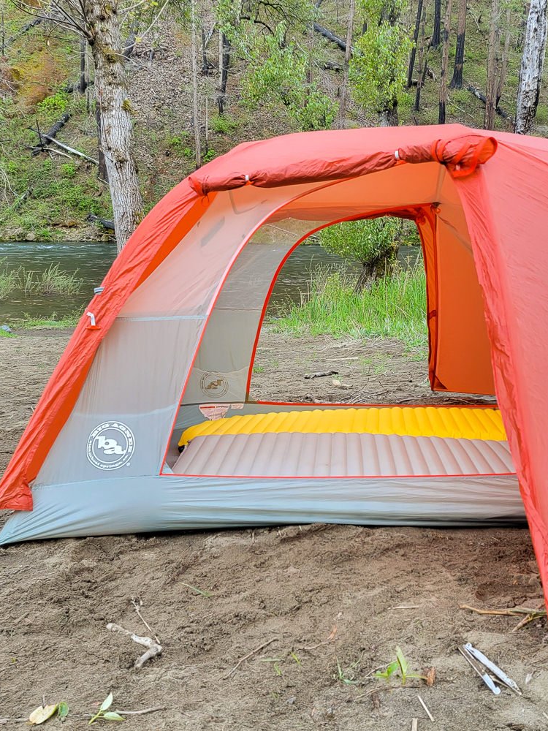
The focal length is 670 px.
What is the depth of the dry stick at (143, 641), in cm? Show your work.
Edges: (109, 622), (141, 667)
Actual span ~ 17.4 cm
Apparent span = sqrt((141 - 109)**2 + (667 - 622)**2) = 55 px
Distance = focal length * actual span / apparent span = 670 * 17.4 / 55 = 212.0 cm
